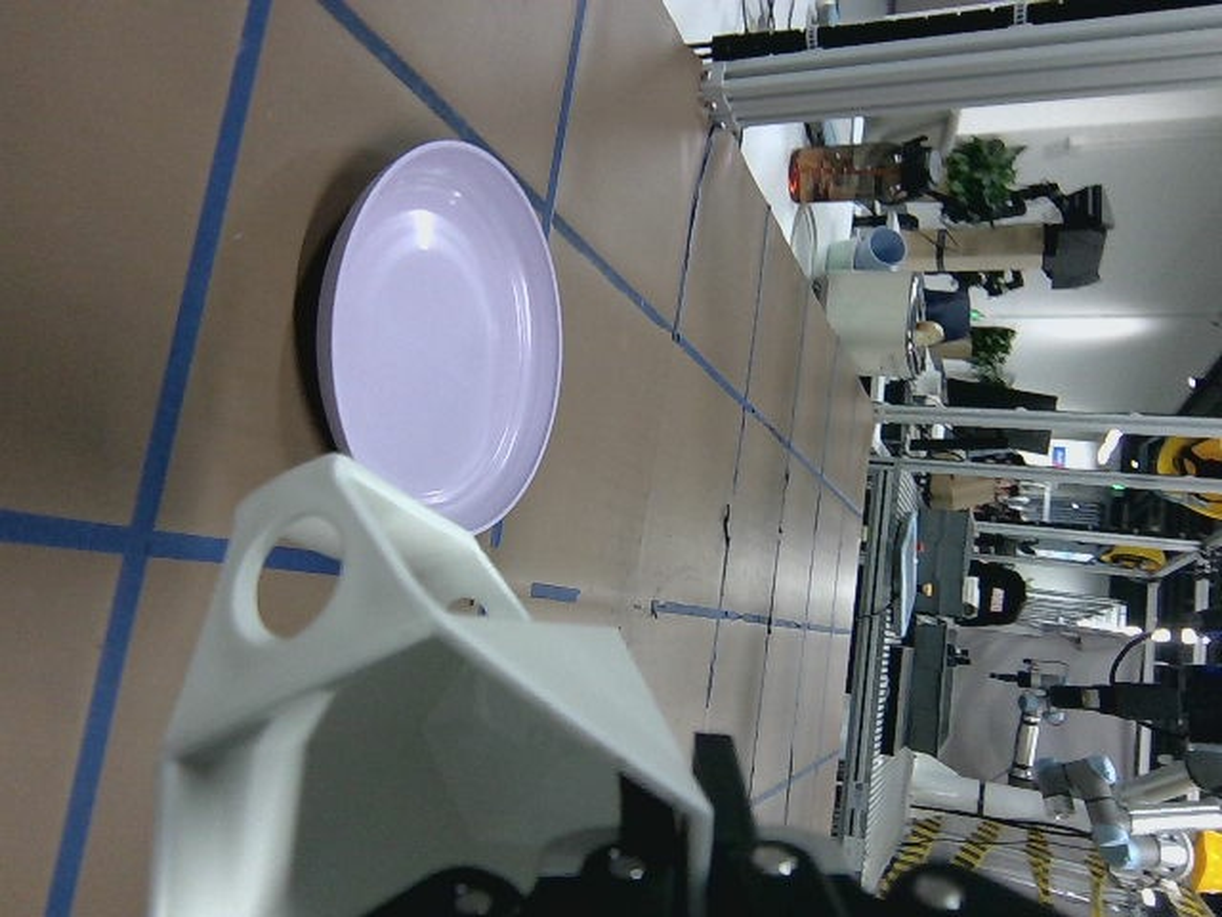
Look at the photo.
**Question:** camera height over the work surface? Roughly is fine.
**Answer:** 29 cm

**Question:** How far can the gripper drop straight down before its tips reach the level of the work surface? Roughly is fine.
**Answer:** 24 cm

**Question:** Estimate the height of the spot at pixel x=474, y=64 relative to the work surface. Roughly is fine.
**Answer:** 0 cm

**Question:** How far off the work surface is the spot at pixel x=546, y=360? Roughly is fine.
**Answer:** 2 cm

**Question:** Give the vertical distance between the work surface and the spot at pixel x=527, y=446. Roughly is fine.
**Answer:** 2 cm

